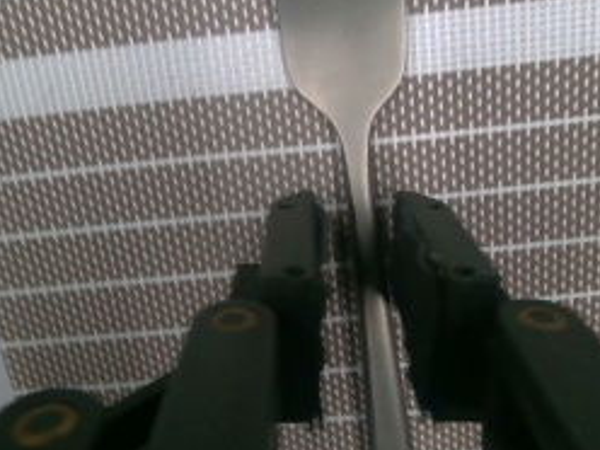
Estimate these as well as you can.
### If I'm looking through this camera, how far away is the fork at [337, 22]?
About 9.5 cm.

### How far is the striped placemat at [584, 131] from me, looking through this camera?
About 10.2 cm.

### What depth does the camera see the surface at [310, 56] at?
About 9.8 cm.

